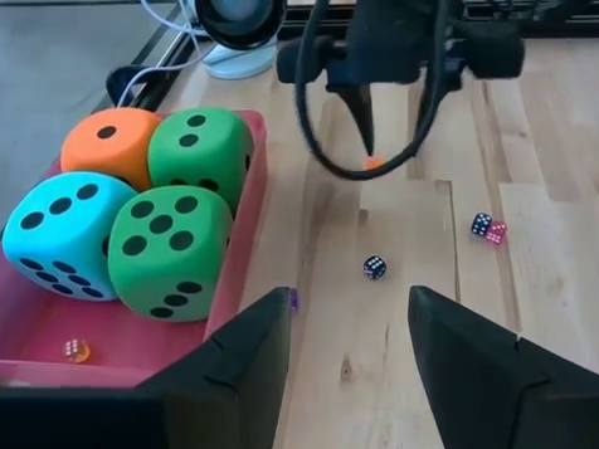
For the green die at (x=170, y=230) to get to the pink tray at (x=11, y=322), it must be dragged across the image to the left.
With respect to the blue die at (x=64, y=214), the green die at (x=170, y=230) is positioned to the right in the frame.
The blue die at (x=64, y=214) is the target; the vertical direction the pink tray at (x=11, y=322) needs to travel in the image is up.
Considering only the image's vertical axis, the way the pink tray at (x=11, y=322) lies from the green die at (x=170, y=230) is down.
